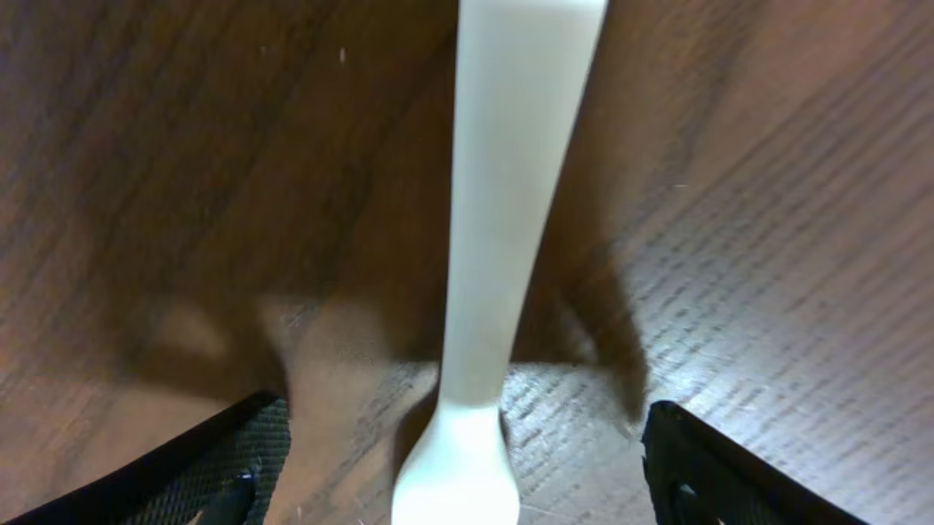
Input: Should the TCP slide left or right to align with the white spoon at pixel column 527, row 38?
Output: right
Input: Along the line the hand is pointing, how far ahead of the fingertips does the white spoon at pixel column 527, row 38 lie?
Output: 1.0 cm
